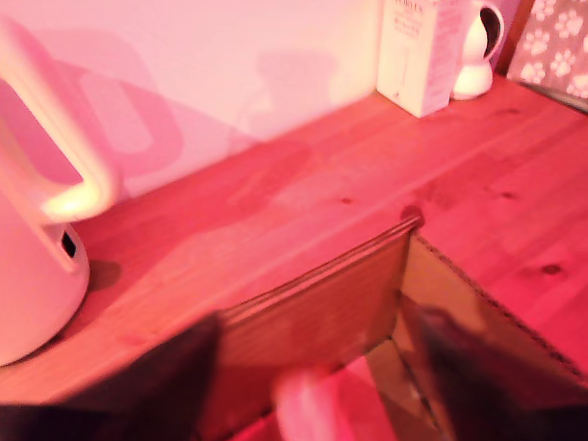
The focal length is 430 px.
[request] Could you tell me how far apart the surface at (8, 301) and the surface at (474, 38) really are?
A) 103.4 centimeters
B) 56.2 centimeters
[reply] B
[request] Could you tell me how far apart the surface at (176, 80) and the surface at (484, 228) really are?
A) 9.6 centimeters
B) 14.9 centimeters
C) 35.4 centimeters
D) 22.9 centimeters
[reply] C
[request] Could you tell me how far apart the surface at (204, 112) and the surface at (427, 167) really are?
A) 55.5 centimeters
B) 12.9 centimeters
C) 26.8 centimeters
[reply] C
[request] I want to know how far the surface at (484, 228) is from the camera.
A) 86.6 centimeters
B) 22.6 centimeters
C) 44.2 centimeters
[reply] C
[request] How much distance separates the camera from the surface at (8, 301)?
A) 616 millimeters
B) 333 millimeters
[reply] B
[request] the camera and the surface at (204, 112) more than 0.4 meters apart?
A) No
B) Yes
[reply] B
